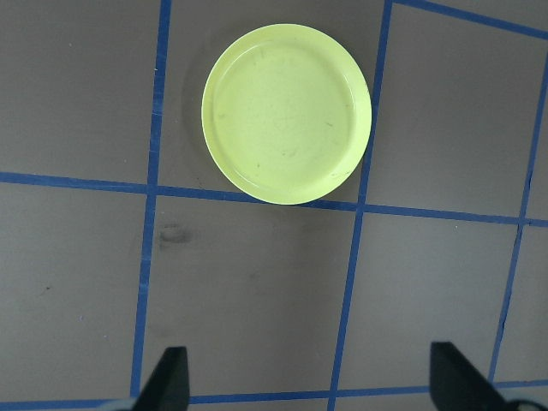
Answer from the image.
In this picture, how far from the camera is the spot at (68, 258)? 401 mm
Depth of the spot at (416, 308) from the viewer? 512 mm
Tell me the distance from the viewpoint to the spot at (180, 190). 417 mm
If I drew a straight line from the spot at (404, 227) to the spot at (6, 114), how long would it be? 442 mm
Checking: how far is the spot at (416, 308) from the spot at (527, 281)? 174 mm
